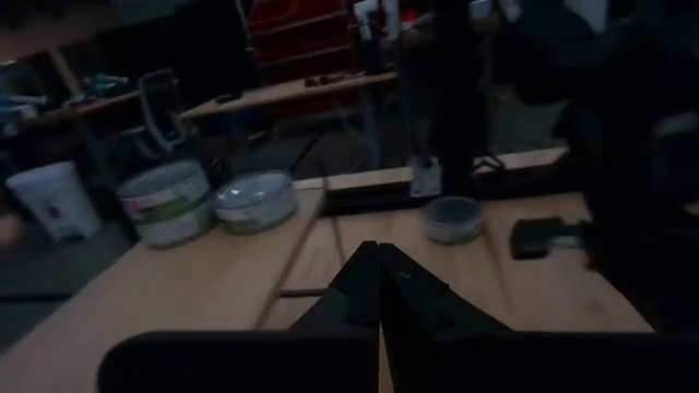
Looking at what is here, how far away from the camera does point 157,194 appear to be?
0.33 metres

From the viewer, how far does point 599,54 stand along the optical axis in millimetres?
261

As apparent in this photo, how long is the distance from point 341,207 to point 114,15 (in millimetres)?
4568

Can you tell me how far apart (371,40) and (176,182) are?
245.9cm

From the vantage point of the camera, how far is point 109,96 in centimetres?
316.6

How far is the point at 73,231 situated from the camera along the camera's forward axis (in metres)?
2.92

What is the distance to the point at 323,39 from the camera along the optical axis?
3.34 metres

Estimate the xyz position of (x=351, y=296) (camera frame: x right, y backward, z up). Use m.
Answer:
(0.000, -0.071, -0.019)

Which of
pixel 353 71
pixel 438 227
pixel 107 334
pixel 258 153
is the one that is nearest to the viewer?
pixel 107 334

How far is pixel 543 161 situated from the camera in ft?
2.07

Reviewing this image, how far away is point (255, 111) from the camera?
3.26 meters

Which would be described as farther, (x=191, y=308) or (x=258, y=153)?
(x=258, y=153)

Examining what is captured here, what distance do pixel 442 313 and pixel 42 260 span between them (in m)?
3.60

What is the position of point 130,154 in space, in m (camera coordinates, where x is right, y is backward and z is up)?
(-1.846, -2.925, 0.379)

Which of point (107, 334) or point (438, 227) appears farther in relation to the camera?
point (438, 227)

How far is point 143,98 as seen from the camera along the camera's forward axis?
2829 mm

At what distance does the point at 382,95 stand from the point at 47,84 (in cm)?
347.4

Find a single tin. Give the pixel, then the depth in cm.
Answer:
(452, 218), 50.6 cm
